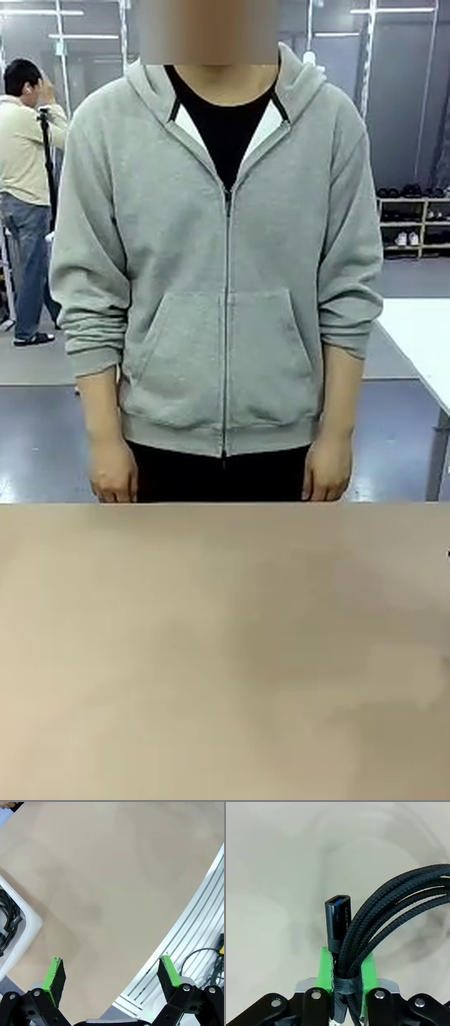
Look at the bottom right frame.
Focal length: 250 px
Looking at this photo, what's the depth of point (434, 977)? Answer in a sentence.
Point (434, 977) has a depth from the camera of 8.7 inches.

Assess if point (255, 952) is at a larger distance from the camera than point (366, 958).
Yes

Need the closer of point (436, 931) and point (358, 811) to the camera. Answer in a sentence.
Between point (358, 811) and point (436, 931), the nearer to the camera turns out to be point (358, 811).

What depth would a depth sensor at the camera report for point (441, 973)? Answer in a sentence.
From where the picture was taken, point (441, 973) is about 8.7 inches away.

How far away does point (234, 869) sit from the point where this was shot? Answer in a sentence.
Point (234, 869) is at a depth of 7.7 inches.

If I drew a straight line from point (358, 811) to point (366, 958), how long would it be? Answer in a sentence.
The estimated distance from point (366, 958) to point (358, 811) is 4.2 inches.

